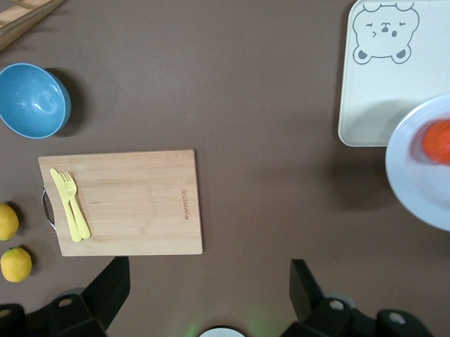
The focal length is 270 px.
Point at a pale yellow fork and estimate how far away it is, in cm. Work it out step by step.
Pixel: (69, 184)
Endpoints: (65, 172), (87, 238)
Size in pixels = sqrt((87 - 65)^2 + (238 - 172)^2) = 70 px
True size: about 15.4 cm
Distance from the camera = focal length * true size / size in pixels = 270 * 15.4 / 70 = 59.4 cm
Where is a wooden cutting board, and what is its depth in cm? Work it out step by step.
Pixel: (138, 196)
Endpoints: (52, 208), (198, 201)
Size in pixels = sqrt((198 - 52)^2 + (208 - 201)^2) = 146 px
True size: about 32.5 cm
Distance from the camera = focal length * true size / size in pixels = 270 * 32.5 / 146 = 60.1 cm
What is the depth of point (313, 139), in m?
0.548
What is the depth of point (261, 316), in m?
0.669
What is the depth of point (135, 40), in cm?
51.2
